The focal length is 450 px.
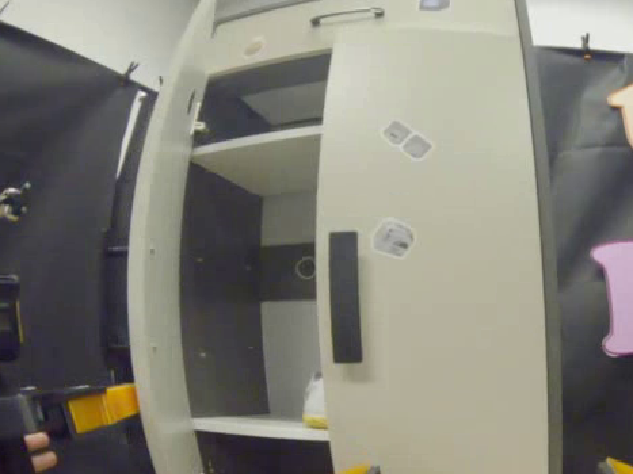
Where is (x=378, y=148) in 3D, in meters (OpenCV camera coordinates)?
(0.066, -0.116, 0.489)

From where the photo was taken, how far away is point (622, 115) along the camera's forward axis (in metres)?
0.919

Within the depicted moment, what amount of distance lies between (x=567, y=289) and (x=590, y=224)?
0.199 meters

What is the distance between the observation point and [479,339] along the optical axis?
413 mm

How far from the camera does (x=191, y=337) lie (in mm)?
591

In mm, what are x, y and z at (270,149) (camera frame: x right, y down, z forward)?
(-77, -148, 642)

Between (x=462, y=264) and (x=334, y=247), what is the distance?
13.9cm

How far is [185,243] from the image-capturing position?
61.4 centimetres

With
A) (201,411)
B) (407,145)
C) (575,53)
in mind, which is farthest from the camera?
(575,53)

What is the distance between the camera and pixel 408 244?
0.453m

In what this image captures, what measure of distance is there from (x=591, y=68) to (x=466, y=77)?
2.794 feet

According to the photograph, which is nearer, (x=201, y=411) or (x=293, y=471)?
(x=201, y=411)

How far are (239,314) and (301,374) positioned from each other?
174 mm

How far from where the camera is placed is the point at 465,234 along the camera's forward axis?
0.446 metres

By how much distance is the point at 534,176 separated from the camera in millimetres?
445

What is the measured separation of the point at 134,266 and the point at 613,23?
1.496 metres

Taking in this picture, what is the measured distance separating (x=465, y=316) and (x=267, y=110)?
0.616 meters

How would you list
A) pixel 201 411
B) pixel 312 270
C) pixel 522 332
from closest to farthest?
pixel 522 332 → pixel 201 411 → pixel 312 270

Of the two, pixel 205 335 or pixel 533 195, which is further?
pixel 205 335

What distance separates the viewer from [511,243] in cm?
43.3

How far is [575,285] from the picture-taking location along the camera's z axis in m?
0.871

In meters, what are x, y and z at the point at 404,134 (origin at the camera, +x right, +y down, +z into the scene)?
(0.095, -0.137, 0.487)

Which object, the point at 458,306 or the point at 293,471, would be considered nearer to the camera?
the point at 458,306
